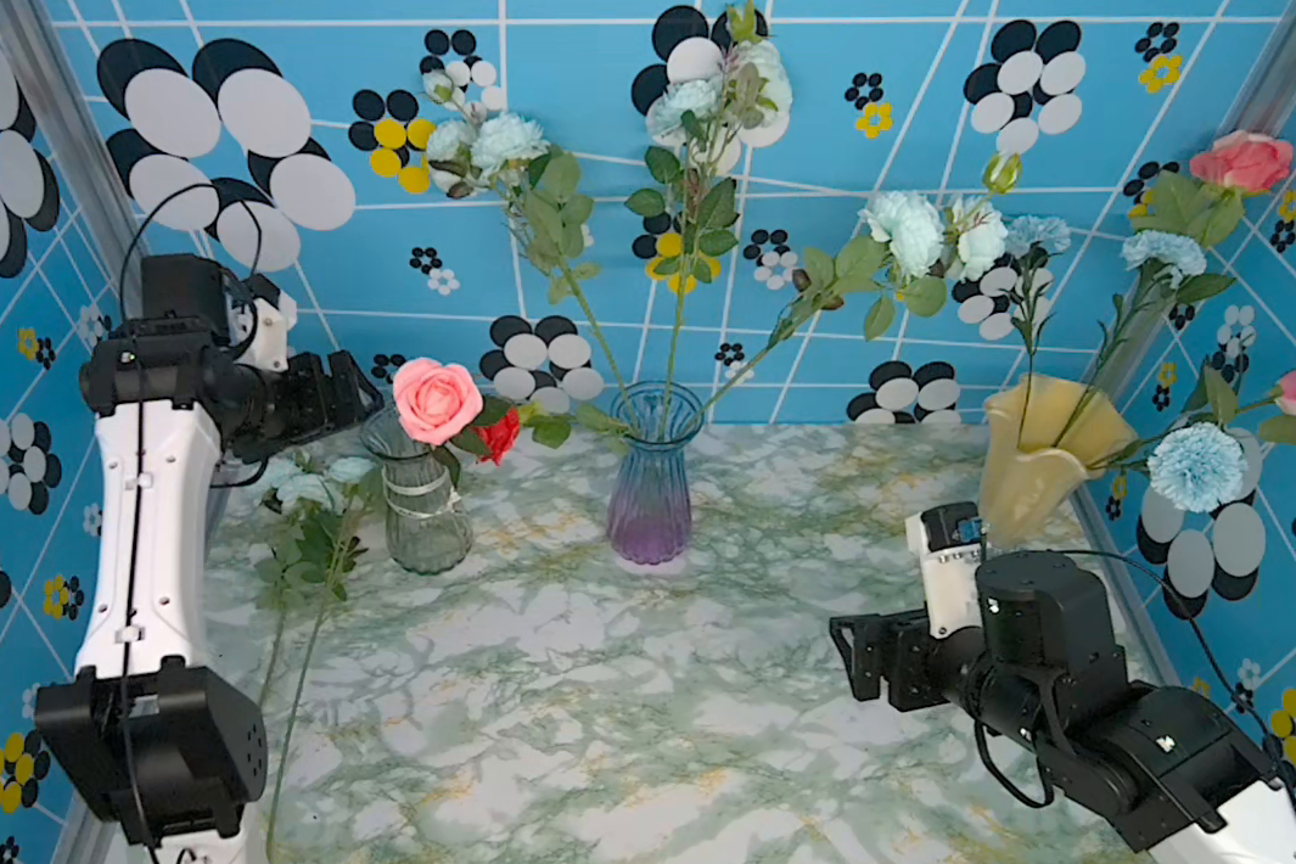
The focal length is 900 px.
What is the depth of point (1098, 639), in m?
0.521
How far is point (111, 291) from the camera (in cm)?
102.7
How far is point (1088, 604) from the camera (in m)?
0.514
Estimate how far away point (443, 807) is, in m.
0.915
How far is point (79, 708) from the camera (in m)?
0.483
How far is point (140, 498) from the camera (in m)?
0.537
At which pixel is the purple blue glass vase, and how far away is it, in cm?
(652, 499), 107.7 cm
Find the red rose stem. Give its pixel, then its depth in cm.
(556, 428), 88.4 cm
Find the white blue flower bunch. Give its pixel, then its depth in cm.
(908, 248), 75.2 cm
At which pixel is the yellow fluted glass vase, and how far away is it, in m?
(1041, 437), 1.001 m
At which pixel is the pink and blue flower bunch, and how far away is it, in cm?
(1194, 436), 74.3 cm
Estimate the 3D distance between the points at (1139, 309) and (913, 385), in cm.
32.0
